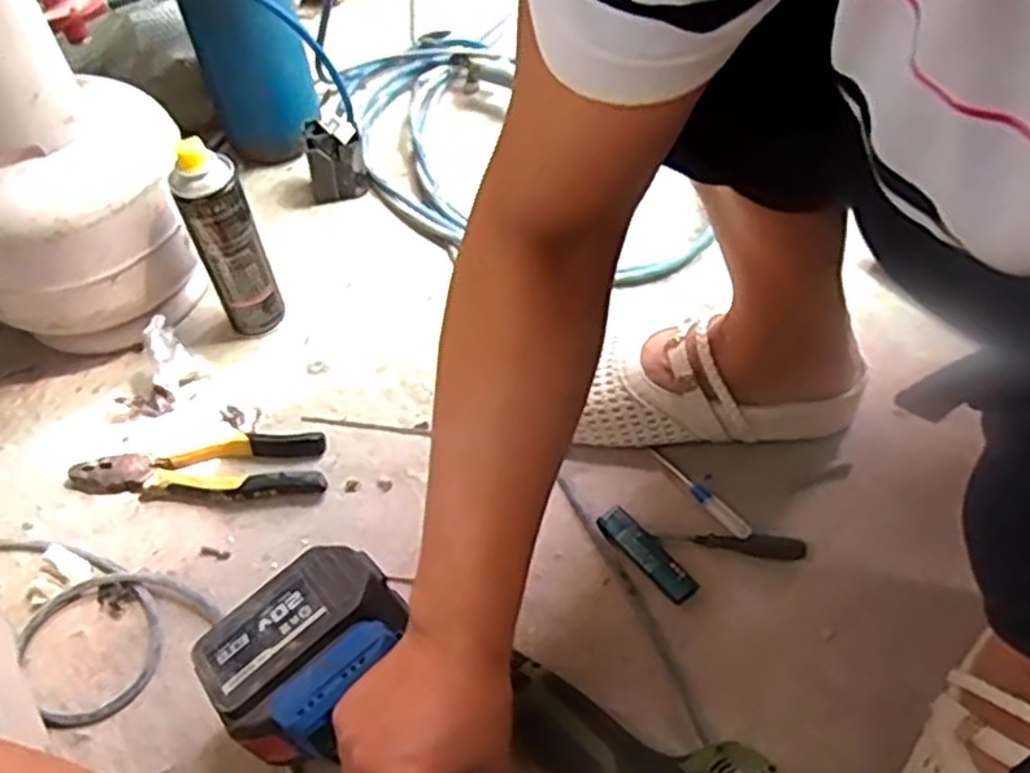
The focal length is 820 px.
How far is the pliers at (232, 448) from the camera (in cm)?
64.5
